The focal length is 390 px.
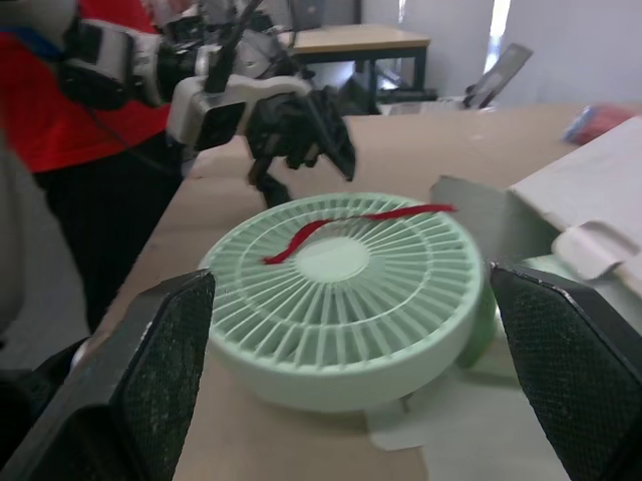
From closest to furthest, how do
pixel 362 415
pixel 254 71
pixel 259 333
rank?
1. pixel 259 333
2. pixel 362 415
3. pixel 254 71

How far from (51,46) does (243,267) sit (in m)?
0.27

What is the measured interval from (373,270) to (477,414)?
3.65 inches

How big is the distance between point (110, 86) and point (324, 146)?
0.707 ft

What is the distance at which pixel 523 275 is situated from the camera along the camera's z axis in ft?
0.28

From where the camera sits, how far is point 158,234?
36.0 centimetres

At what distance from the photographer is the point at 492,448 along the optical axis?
183 millimetres

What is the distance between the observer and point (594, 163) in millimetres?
215

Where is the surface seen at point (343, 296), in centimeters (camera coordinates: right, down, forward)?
(1.0, 2.4, 17.3)

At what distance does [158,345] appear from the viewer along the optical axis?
0.217 ft

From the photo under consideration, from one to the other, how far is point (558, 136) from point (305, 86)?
434 mm

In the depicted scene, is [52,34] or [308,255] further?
[52,34]

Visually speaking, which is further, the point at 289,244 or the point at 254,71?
the point at 254,71

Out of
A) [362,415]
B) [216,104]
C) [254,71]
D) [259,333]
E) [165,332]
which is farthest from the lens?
[254,71]

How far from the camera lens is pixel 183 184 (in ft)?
1.50

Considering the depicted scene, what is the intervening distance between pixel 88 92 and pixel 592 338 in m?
0.40

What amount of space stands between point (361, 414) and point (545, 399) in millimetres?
140

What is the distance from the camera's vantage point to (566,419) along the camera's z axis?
0.226 feet

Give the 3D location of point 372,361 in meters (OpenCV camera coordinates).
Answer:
(0.018, 0.043, 0.142)

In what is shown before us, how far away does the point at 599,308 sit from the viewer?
68 mm

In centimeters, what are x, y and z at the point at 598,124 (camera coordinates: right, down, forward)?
(36.2, -15.4, 50.7)

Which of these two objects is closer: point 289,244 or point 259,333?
point 259,333

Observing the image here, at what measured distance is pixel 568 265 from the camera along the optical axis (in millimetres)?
177
